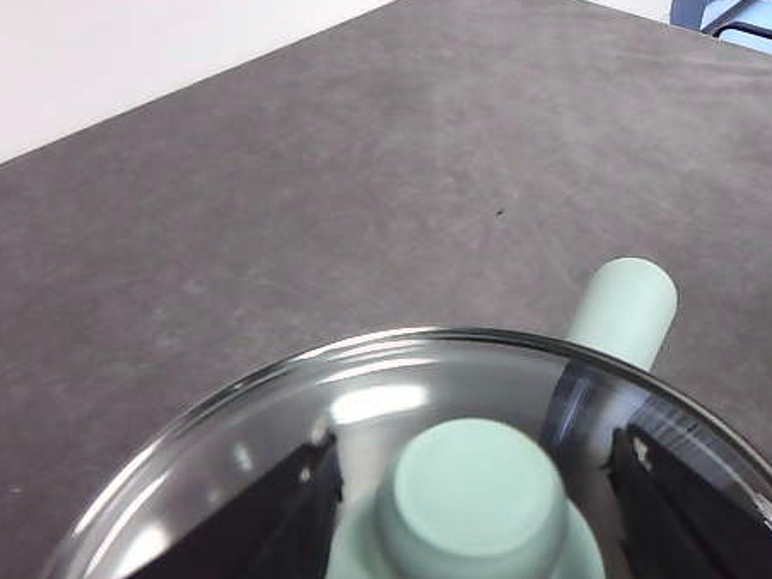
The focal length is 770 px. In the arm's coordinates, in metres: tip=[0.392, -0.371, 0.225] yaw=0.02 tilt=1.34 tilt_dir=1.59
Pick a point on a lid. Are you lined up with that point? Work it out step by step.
Lid: pixel (381, 386)
Spot straight below the gripper: (485, 471)
Gap right in the image ≈ -0.025 m
Gap up in the image ≈ 0.060 m
Image right, in the arm's axes = (cos(yaw), sin(yaw)) = (cos(0.02), sin(0.02)) = (1.000, 0.020)
Image up, in the arm's axes = (-sin(yaw), cos(yaw)) = (-0.020, 1.000)
Move = gap right × image right + gap up × image up = -0.025 × (1.000, 0.020) + 0.060 × (-0.020, 1.000) = (-0.026, 0.059) m
Target = tip + move = (0.392, -0.371) + (-0.026, 0.059) = (0.366, -0.312) m
Distance to move = √((-0.026)² + 0.059²) = 0.064 m
Lined up (within 0.02 m)? 0.064 ≥ 0.02, so no
